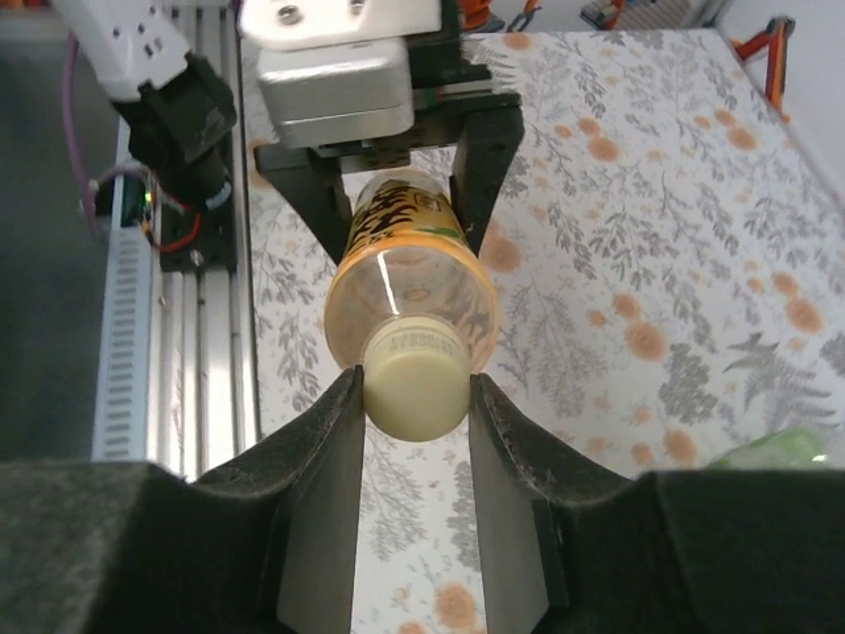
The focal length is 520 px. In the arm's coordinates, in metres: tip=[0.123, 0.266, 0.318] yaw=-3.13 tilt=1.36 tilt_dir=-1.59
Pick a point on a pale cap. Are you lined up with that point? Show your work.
Pale cap: pixel (416, 381)
Where the gripper would land if lowered vertically: (419, 381)
Gap right in the image ≈ -0.002 m
Gap up in the image ≈ -0.004 m
Image right, in the arm's axes = (cos(yaw), sin(yaw)) = (cos(-3.13), sin(-3.13)) = (-1.000, -0.012)
Image up, in the arm's axes = (-sin(yaw), cos(yaw)) = (0.012, -1.000)
Move = gap right · image right + gap up · image up = -0.002 · (-1.000, -0.012) + (-0.004) · (0.012, -1.000) = (0.002, 0.004) m
New position = tip + move = (0.123, 0.266) + (0.002, 0.004) = (0.125, 0.270) m
Distance to move = √(0.002² + 0.004²) = 0.004 m
Lined up (within 0.02 m)? 0.004 < 0.02, so yes
